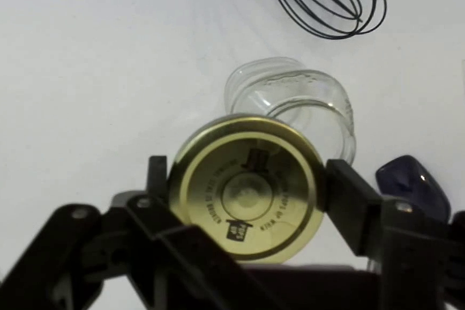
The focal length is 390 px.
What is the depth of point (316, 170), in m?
0.159
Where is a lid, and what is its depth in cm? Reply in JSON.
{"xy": [246, 176], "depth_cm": 16.0}
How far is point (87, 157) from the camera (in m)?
0.435
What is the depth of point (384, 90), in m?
0.386
